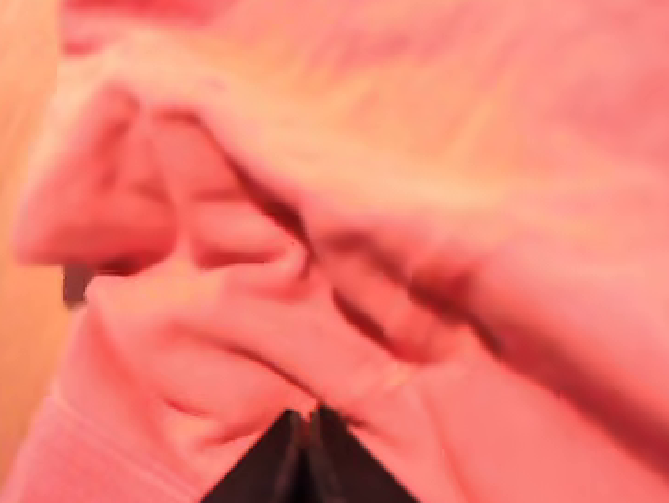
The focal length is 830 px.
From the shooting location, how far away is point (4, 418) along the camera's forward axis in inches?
6.26

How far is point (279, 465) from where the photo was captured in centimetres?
10.9

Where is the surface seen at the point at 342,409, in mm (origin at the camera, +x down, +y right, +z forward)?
(25, 1, 129)

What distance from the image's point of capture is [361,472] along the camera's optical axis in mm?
106

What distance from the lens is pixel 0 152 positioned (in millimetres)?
177

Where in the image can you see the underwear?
(503, 132)

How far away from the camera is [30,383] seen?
15.9 centimetres

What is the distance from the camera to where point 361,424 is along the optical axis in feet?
0.428

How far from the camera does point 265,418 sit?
0.430 ft

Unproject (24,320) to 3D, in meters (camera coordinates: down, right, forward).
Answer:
(0.014, -0.062, 0.163)

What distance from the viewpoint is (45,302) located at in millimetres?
163
